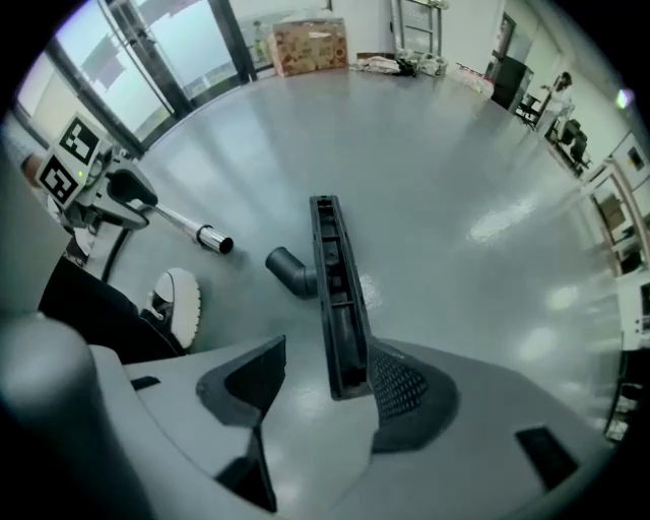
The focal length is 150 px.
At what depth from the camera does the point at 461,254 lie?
206mm

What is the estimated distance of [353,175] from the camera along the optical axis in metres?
0.286

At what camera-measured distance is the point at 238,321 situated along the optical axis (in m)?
0.227

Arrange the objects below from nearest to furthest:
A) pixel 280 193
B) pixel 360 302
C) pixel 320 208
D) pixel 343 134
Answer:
pixel 360 302, pixel 320 208, pixel 280 193, pixel 343 134

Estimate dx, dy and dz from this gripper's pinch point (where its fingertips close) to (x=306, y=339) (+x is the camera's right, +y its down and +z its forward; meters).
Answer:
(-0.015, 0.055, 0.098)

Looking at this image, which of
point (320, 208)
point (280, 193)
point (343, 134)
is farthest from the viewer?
point (343, 134)

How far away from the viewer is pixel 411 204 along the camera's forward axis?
0.811ft

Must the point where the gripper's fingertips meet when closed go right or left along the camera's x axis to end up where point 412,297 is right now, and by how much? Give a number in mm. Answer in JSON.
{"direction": "right", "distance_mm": 136}

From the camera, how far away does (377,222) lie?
245 mm

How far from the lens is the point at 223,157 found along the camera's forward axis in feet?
1.301

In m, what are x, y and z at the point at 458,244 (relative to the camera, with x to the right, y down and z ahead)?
(0.231, -0.032, 0.211)

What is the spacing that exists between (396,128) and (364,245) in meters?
0.401

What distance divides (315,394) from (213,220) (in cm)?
39.0

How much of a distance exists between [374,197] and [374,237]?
0.273ft

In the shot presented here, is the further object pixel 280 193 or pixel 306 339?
pixel 280 193

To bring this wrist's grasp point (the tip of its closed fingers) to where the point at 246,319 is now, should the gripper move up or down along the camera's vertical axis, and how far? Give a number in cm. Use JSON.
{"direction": "down", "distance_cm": 3.8}

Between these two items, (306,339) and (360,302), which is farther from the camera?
(306,339)

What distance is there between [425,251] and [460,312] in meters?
0.109

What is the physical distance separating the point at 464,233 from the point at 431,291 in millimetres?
136

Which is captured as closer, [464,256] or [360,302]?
[360,302]

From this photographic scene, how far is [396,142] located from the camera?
1.019 feet

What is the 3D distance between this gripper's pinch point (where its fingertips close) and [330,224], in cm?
11.6

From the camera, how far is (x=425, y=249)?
21.8cm

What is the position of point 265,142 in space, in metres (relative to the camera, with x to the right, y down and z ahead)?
(-0.171, -0.363, 0.382)

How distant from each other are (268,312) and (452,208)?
375mm

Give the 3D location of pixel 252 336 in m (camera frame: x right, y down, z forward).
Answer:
(-0.109, 0.115, 0.216)

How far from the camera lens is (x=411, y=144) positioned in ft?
0.997
